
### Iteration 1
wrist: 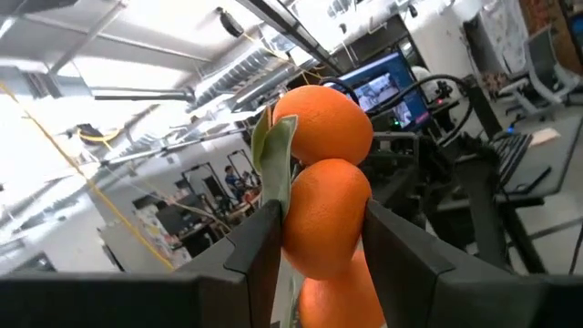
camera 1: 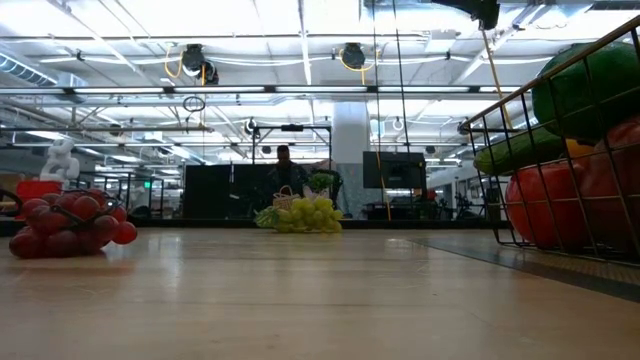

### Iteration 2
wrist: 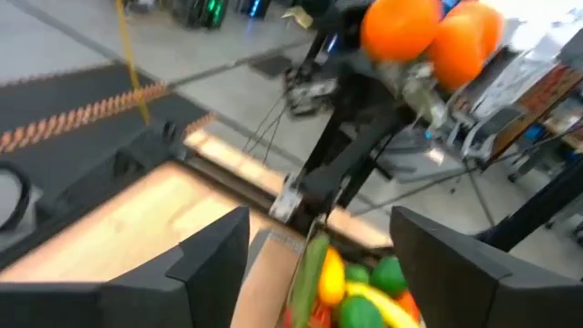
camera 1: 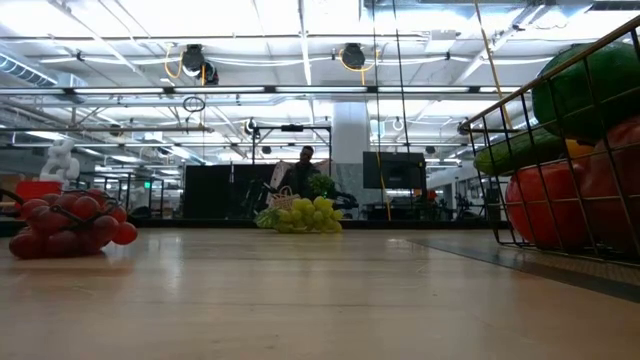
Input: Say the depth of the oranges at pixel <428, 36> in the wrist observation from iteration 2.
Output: About 0.30 m from the camera.
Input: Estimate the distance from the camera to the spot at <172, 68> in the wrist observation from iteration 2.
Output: It's about 2.97 m away.
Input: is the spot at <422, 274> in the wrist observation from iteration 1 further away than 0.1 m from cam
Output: no
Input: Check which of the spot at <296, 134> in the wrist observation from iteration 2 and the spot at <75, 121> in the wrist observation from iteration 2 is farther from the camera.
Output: The spot at <296, 134> in the wrist observation from iteration 2 is the more distant one.
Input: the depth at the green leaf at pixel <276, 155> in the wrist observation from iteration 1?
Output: 0.10 m from the camera.
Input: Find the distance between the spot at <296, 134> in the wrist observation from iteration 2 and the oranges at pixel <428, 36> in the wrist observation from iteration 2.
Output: approx 2.72 m
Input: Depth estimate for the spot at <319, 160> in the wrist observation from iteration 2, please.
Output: The spot at <319, 160> in the wrist observation from iteration 2 sits about 1.24 m away.
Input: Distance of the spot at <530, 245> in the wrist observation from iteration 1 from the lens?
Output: It's roughly 1.42 m from the lens.
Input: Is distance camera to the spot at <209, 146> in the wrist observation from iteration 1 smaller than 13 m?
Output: yes
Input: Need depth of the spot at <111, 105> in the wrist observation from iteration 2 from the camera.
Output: Maybe 2.11 m.
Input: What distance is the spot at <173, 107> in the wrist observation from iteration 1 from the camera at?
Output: Close to 4.53 m.
